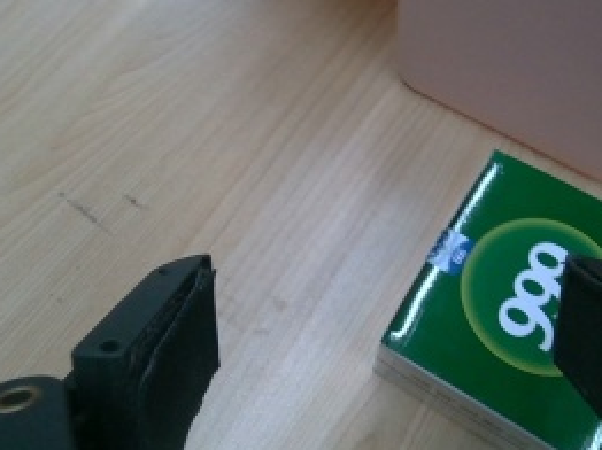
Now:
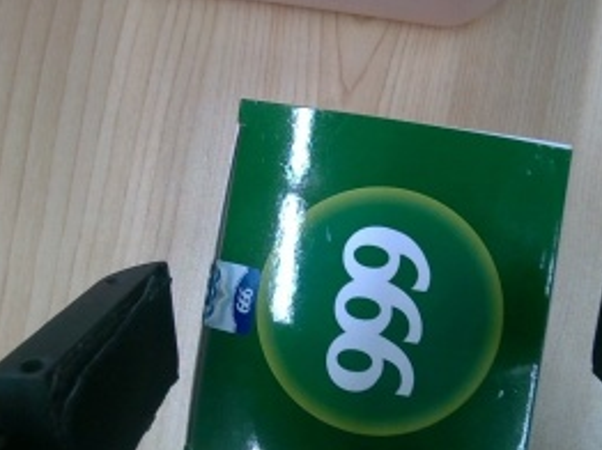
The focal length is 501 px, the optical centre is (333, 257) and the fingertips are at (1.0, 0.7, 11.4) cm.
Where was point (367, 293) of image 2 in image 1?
[538, 280]
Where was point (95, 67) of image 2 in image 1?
[348, 118]
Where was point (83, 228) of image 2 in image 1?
[297, 211]
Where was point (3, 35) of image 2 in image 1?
[298, 79]
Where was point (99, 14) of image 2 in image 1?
[365, 90]
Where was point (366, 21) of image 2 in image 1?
[541, 156]
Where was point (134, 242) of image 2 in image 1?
[329, 232]
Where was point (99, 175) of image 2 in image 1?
[323, 183]
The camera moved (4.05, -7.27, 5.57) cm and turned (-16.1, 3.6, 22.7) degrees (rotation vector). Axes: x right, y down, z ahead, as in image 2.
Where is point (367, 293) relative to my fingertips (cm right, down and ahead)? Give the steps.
Match in image 1: (538, 280)
Lens distortion: small
Corrected for the turn = (538, 280) rotated by (16.1, -3.6, -22.7) degrees = (476, 64)
Shift in y = 64 - 293 = -229 px
Pixels from centre = 64 - 257 = -193 px
Depth = (focal length · move down - pixels from centre · move ahead) / shift = (501 · (-7.27) - (-193) · 5.57) / (-229) = (-3642.27 - (-1075.01)) / (-229) = -2567.26 / (-229) = 11.2 cm
Right of the camera = (x - centre x) · depth / focal length = (367 - 333) · 11.2 / 501 = 0.8 cm
Down from the camera = (y - centre y) · depth / focal length = (293 - 257) · 11.2 / 501 = 0.8 cm
From the fingertips = (right, down, depth) - fingertips = (0.8, 0.8, 11.2) - (1.0, 0.7, 11.4) = (-0.2, 0.1, -0.2) cm
Would the fingertips close on that exact spot? yes
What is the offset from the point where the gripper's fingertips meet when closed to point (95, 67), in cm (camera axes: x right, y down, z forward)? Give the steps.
Match in image 1: (348, 118)
Lens distortion: small
Corrected for the turn = (348, 118) rotated by (16.1, -3.6, -22.7) degrees = (225, -36)
Shift in x = 225 - 95 = 130 px
Pixels from centre = 225 - 333 = -108 px
Depth = (focal length · move right - pixels from centre · move ahead) / shift = (501 · 4.05 - (-108) · 5.57) / 130 = (2029.05 - (-601.56)) / 130 = 2630.61 / 130 = 20.2 cm
Right of the camera = (x - centre x) · depth / focal length = (95 - 333) · 20.2 / 501 = -9.6 cm
Down from the camera = (y - centre y) · depth / focal length = (67 - 257) · 20.2 / 501 = -7.7 cm
From the fingertips = (right, down, depth) - fingertips = (-9.6, -7.7, 20.2) - (1.0, 0.7, 11.4) = (-10.6, -8.4, 8.8) cm
Would the fingertips close on that exact spot? no
